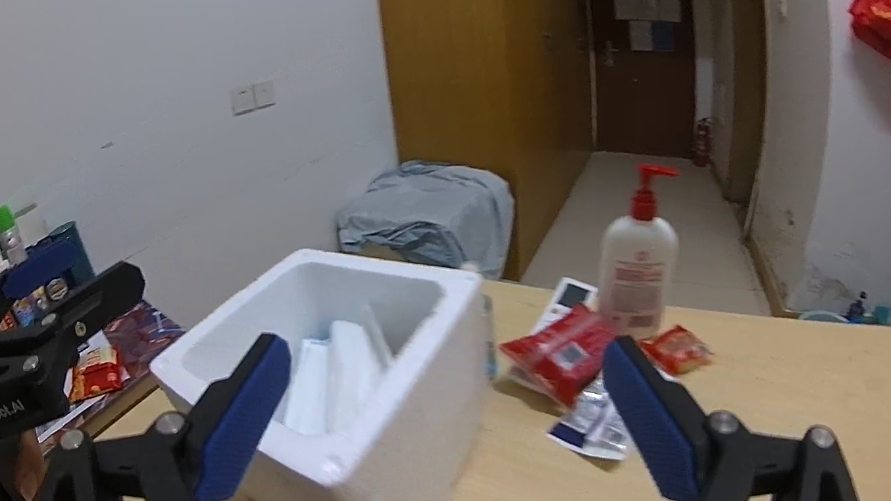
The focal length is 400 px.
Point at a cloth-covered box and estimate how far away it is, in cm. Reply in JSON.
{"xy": [428, 219], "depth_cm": 141.8}
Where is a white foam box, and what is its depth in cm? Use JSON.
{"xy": [379, 442], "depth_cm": 16.4}
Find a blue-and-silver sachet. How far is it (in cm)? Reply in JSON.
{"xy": [596, 426], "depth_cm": 30.5}
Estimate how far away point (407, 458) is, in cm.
19.1
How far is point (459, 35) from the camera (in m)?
1.54
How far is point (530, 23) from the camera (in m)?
1.71
